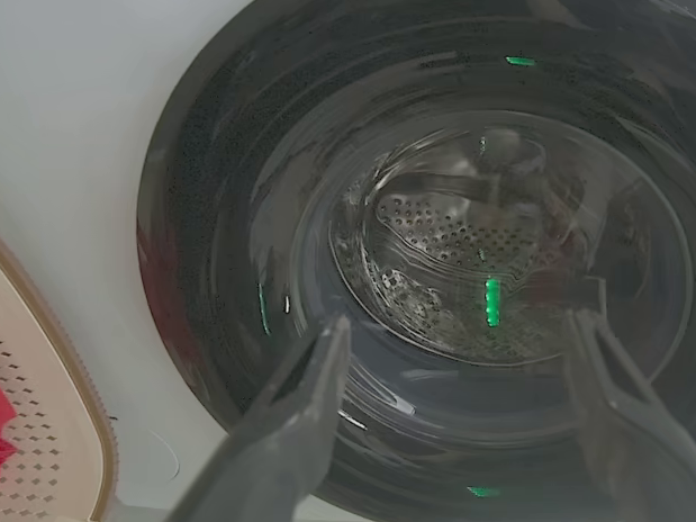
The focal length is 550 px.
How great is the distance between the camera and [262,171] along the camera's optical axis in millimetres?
403

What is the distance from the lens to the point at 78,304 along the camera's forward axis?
21.75 inches

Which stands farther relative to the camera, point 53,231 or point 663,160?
point 53,231

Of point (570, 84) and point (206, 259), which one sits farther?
point (206, 259)

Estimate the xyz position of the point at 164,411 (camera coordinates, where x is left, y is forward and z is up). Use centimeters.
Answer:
(18.0, 59.6, -15.2)

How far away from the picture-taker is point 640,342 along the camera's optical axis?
0.412 m

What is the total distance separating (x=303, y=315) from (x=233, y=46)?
8.42 inches

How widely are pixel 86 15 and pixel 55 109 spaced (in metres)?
0.079

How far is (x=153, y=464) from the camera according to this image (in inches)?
25.66

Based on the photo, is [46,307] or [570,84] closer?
[570,84]

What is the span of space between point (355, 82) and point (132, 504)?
0.599m

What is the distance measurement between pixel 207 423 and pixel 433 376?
234 millimetres

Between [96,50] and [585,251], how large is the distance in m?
0.383

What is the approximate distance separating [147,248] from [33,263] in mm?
163

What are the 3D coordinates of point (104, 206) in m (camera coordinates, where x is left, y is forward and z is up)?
(0.188, 0.488, 0.042)

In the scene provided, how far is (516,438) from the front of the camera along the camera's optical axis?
485 millimetres

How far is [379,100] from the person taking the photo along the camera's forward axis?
360 millimetres

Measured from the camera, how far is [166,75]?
41.4 centimetres

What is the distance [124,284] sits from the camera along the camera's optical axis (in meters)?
0.524

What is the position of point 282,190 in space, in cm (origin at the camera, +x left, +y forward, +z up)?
(4.4, 41.4, 4.9)

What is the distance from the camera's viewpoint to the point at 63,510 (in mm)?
534
